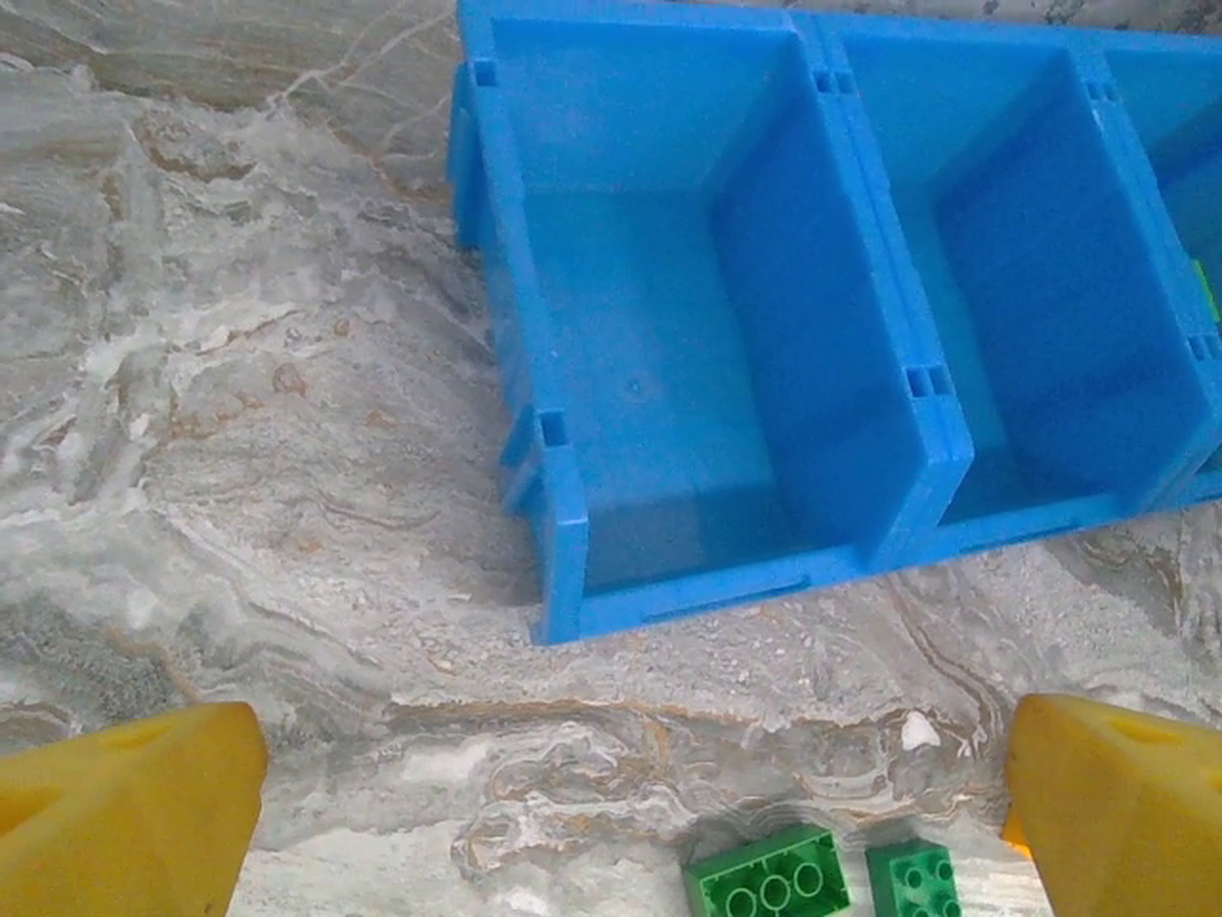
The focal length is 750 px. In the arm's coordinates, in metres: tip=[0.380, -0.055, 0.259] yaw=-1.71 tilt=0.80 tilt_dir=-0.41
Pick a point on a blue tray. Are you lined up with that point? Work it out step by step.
Blue tray: at (850, 306)
Where the gripper would land, going straight down: (478, 714)
Gap right in the image: about 0.132 m
Gap up in the image: about 0.160 m
Image right, in the arm's axes = (cos(yaw), sin(yaw)) = (cos(-1.71), sin(-1.71)) = (-0.139, -0.990)
Image up, in the arm's axes = (-sin(yaw), cos(yaw)) = (0.990, -0.139)
Move = gap right * image right + gap up * image up = 0.132 * (-0.139, -0.990) + 0.160 * (0.990, -0.139) = (0.140, -0.153) m
Goal = tip + move = (0.380, -0.055) + (0.140, -0.153) = (0.520, -0.208) m
Length of the move = sqrt(0.140^2 + (-0.153)^2) = 0.207 m
Lined up (within 0.02 m)? 0.207 >= 0.02, so no
